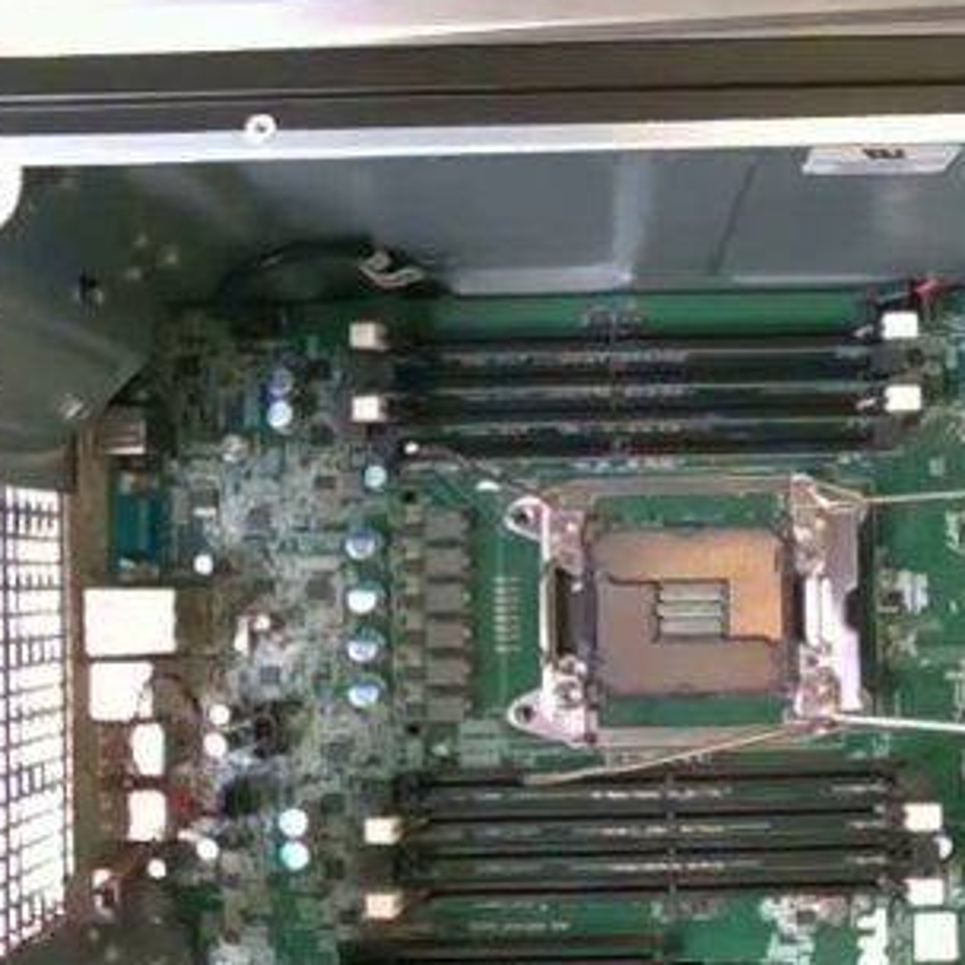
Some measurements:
To grasp the CPU socket located at (693, 592), the gripper must open about 8.6 centimeters.
